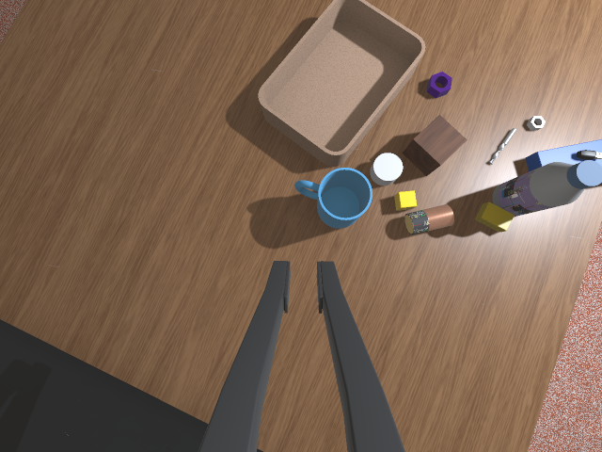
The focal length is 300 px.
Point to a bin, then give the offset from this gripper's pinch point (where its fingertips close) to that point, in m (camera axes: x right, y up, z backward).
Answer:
(340, 79), offset (0.064, 0.271, -0.314)

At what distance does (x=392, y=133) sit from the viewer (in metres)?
0.484

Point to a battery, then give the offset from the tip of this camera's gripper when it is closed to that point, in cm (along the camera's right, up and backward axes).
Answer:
[429,219], offset (18.5, 3.5, -24.9)

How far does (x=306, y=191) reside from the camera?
1.460 ft

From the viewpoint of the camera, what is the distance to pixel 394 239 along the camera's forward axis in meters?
0.461

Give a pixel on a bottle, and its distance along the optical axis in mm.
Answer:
[546,186], 363 mm

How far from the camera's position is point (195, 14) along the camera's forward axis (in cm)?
52.5

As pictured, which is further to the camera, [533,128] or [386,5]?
[386,5]

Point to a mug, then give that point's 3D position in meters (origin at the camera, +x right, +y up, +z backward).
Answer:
(340,196), at (0.062, 0.047, -0.469)

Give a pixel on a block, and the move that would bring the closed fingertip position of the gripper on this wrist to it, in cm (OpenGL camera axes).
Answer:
(494, 217), offset (28.6, 3.9, -26.0)

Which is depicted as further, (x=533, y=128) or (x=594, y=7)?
(x=594, y=7)

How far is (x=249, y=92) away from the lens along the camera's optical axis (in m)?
0.502

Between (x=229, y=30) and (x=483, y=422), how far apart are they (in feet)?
2.419

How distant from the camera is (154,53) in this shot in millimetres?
518

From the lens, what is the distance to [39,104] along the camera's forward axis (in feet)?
1.682

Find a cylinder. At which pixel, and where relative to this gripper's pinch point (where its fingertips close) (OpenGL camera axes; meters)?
(386, 169), offset (0.127, 0.112, -0.267)

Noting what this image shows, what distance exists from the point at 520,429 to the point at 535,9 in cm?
66.6

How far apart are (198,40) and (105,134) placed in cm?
22.8

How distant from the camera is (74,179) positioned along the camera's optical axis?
493 millimetres

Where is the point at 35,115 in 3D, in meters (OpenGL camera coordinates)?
(-0.457, 0.190, -0.510)

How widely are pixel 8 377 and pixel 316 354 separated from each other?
39.0 centimetres

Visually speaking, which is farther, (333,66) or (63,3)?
(63,3)

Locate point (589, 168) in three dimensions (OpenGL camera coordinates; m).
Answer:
(0.322, 0.065, -0.331)
